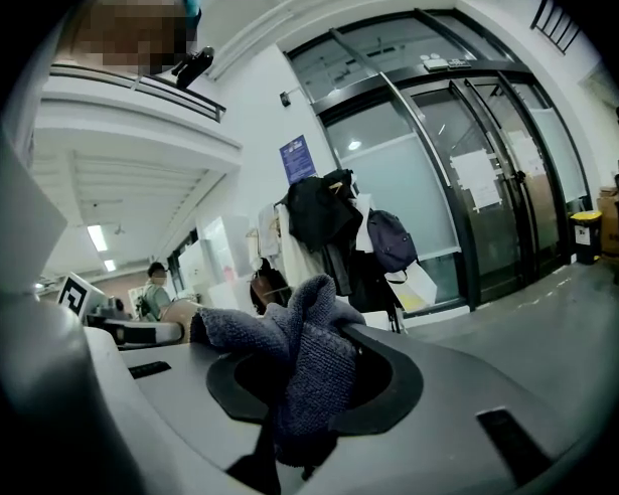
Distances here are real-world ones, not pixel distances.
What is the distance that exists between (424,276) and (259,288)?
1.232m

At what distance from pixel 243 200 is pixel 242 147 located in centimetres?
72.6

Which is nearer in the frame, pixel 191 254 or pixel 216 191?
pixel 191 254

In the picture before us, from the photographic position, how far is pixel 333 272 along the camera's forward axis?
0.956 m

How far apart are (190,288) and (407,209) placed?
2835 mm

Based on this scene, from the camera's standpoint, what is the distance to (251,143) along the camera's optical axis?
1.587 m

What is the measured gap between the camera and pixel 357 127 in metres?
1.412

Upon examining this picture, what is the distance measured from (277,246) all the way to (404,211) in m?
1.210

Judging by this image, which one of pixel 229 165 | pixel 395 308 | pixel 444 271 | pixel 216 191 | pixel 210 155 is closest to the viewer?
pixel 395 308

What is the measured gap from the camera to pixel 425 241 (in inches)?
48.58

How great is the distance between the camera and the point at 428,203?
3.878 ft

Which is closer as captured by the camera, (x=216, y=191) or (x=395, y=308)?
(x=395, y=308)

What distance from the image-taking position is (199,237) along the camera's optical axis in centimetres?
231.1

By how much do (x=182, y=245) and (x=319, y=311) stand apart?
15.444 ft

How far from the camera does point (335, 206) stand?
0.851 meters

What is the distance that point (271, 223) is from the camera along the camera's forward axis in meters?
1.134

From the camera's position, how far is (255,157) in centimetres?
157.0

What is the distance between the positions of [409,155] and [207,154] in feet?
6.818

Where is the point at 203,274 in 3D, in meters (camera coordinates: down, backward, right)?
(0.305, -1.561, -1.227)

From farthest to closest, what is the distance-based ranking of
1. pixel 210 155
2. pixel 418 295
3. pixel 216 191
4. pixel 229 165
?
pixel 216 191 → pixel 229 165 → pixel 210 155 → pixel 418 295

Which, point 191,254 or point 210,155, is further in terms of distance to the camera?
point 191,254

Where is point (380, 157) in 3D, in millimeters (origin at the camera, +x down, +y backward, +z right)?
(-922, -1332, 720)

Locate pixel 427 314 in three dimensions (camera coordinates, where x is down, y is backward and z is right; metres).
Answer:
(0.672, -1.214, 1.177)
